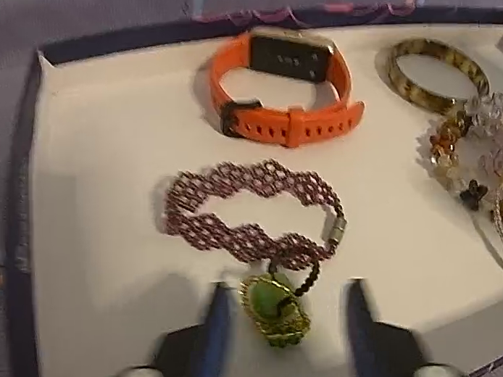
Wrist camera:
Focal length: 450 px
### Suppose a robot must pull the shallow white-lined tray near (120, 123), not push it, so it ends up further off-centre in the image. Which side of the shallow white-lined tray near (120, 123) should the gripper hold, right or left?
A: left
B: right
A

### Is the shallow white-lined tray near (120, 123) closer to the left or right edge of the photo?
A: right
B: left
B

